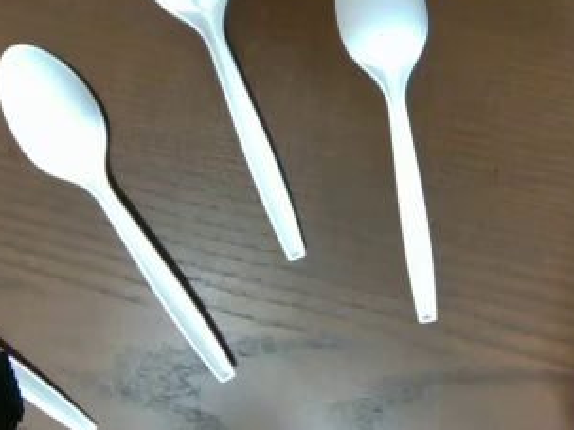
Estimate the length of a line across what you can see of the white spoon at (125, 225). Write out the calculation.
Physical span: about 17.1 cm
Edges: (9, 50), (229, 380)
Span in pixels = sqrt((229 - 9)^2 + (380 - 50)^2) = 397 px
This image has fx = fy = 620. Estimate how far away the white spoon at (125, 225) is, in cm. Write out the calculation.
Depth = focal length * physical span / span in pixels = 620 * 17.1 / 397 = 26.7 cm
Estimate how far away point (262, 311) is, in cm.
27.2
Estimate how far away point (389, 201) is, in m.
0.267
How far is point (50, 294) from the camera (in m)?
0.269
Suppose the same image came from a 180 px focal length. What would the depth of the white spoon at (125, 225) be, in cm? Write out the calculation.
Depth = focal length * physical span / span in pixels = 180 * 17.1 / 397 = 7.8 cm
